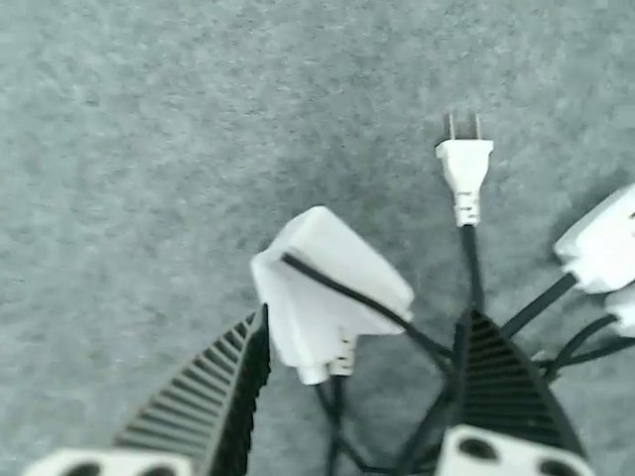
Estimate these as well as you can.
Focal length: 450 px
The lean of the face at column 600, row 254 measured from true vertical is 83°.
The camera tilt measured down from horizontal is 79°.
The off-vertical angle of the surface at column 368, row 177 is 90°.
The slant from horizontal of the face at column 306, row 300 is 15°.
